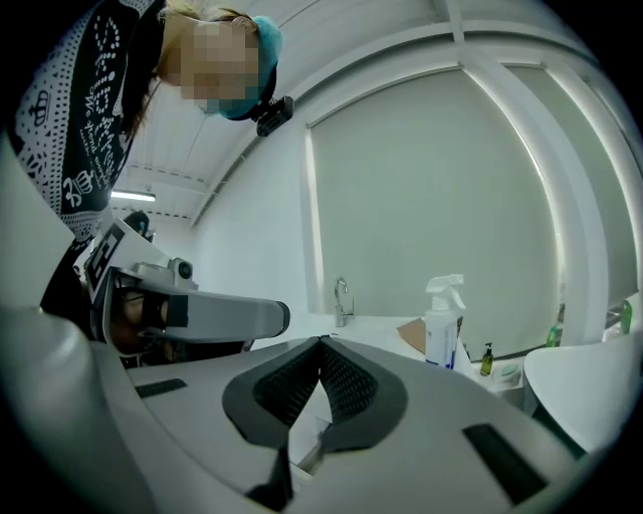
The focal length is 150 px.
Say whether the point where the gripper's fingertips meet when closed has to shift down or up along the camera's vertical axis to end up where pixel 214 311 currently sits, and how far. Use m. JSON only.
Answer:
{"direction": "up", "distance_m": 0.023}

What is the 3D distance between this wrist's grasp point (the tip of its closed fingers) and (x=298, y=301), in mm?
957

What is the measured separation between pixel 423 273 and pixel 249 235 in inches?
61.48

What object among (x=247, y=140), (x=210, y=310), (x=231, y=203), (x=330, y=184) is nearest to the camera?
(x=210, y=310)

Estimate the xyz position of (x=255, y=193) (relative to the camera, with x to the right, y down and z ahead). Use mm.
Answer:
(-719, -751, 1503)

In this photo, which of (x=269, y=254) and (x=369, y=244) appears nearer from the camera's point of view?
(x=369, y=244)

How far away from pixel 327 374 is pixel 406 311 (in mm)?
883

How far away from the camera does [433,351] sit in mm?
217

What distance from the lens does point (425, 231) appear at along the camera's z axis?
74.6cm

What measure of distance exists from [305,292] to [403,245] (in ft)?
2.23

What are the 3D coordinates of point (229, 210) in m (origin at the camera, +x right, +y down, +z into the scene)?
(-1.317, -0.736, 1.918)

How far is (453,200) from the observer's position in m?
0.65

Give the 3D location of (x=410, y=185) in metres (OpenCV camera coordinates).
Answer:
(0.550, -0.469, 0.789)

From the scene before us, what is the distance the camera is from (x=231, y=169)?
203.7 centimetres

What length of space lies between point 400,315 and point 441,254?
0.42 m

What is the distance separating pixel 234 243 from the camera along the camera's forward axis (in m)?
1.71

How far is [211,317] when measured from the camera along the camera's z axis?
0.08 m

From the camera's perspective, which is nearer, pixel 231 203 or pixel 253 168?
pixel 253 168

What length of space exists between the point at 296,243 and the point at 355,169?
709mm

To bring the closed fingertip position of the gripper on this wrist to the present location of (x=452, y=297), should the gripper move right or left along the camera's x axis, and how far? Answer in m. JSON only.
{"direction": "right", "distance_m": 0.228}

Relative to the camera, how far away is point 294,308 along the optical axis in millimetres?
1045

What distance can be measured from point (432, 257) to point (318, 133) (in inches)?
58.88

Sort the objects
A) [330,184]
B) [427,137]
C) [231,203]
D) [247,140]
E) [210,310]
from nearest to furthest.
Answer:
[210,310] < [427,137] < [330,184] < [247,140] < [231,203]

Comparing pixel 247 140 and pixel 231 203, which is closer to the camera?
pixel 247 140

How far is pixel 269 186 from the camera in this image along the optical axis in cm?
135.2

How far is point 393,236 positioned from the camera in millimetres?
853

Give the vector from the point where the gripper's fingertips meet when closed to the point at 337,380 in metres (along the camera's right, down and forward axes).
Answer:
(0.017, 0.022, -0.027)
